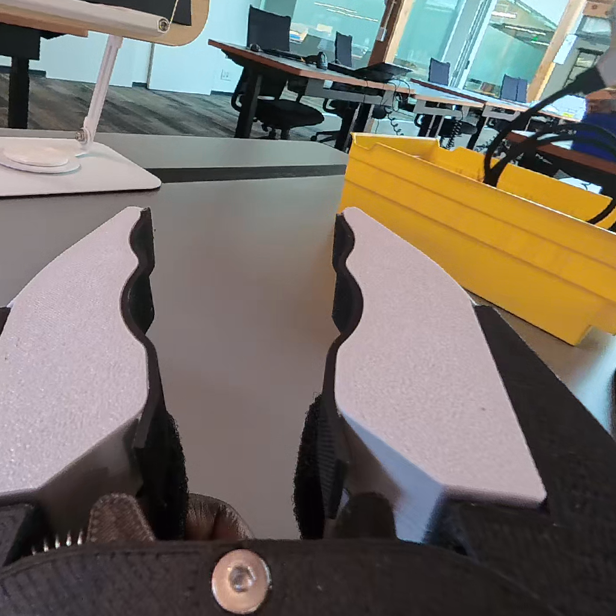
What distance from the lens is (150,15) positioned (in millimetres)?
418

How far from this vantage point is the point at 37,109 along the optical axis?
298.6 centimetres

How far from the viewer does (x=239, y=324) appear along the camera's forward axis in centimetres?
31.9

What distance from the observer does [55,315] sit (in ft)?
0.28

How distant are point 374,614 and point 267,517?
16.9cm

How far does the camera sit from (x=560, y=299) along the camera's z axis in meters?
0.45

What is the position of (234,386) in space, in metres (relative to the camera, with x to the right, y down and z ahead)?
(-0.043, 0.041, 0.270)

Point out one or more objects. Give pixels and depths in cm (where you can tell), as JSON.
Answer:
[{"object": "yellow bin", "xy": [481, 233], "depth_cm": 46.5}, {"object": "black looped cable", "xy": [562, 170]}]

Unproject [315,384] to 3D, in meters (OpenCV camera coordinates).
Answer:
(0.000, 0.042, 0.292)

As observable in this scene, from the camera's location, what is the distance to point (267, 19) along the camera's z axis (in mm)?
3009

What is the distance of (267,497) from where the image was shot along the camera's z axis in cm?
21.8

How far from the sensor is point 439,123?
435.0cm
